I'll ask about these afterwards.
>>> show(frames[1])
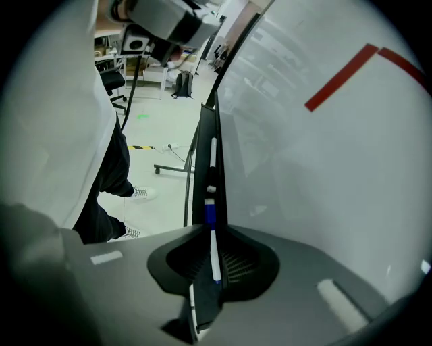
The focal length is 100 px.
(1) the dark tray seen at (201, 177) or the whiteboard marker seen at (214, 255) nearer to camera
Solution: whiteboard marker
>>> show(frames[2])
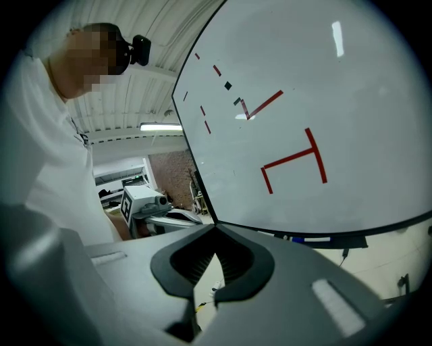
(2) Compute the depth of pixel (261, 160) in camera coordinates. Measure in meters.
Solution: 0.268
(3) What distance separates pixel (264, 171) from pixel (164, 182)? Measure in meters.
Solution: 4.853
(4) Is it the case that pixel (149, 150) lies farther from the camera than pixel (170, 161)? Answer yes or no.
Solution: no
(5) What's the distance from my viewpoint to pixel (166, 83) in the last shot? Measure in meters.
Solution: 1.270
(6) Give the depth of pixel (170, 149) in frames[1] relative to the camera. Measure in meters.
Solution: 1.070
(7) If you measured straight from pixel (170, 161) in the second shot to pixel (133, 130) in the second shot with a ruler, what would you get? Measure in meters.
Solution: 2.030
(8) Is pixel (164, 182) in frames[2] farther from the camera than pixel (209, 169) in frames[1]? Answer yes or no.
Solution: yes
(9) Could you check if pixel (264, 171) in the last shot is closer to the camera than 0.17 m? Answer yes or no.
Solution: no
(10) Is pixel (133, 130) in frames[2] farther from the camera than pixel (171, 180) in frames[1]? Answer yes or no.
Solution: yes
